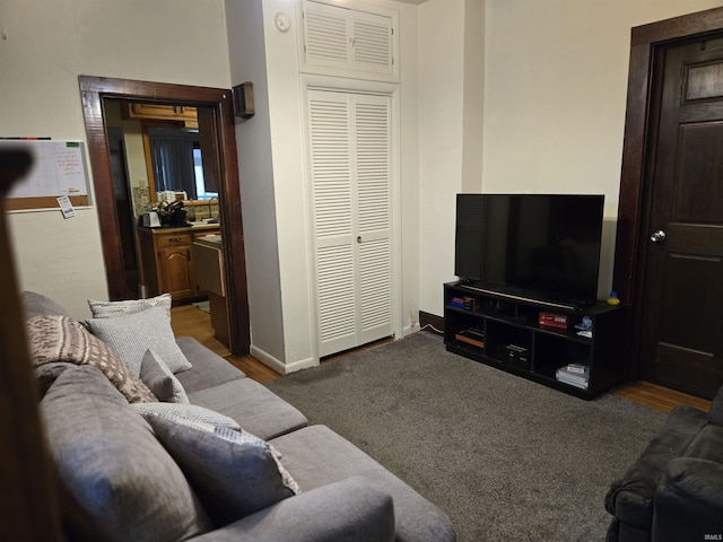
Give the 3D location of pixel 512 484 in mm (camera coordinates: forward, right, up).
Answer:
(2189, 699, -992)

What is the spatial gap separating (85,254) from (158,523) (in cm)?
257

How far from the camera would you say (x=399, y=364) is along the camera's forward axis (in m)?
3.62

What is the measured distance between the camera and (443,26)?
12.3 feet

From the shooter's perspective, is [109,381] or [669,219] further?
[669,219]

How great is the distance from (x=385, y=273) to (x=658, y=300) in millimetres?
1992

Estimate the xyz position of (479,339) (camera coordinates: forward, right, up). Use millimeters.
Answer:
(3645, 911, -527)

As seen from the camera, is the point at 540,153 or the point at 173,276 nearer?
the point at 540,153

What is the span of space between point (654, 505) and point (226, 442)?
4.21ft

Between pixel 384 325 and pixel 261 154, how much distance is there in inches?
69.9

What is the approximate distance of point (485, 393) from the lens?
3104mm

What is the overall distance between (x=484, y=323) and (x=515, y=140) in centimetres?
144

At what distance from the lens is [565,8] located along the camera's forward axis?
3.23 meters

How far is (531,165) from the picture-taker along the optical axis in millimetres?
3604

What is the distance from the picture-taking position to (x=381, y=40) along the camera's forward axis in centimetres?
371

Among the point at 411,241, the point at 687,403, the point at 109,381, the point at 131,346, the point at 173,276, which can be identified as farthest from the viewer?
the point at 173,276

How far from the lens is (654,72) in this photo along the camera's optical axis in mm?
2877

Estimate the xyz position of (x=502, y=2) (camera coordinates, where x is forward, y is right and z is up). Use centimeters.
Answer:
(361, 107, 205)

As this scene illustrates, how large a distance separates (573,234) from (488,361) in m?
1.12

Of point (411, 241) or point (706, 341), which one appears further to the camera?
point (411, 241)

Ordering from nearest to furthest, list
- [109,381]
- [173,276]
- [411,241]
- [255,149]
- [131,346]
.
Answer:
[109,381]
[131,346]
[255,149]
[411,241]
[173,276]

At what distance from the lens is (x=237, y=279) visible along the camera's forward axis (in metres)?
3.79

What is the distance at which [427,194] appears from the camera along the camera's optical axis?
411cm
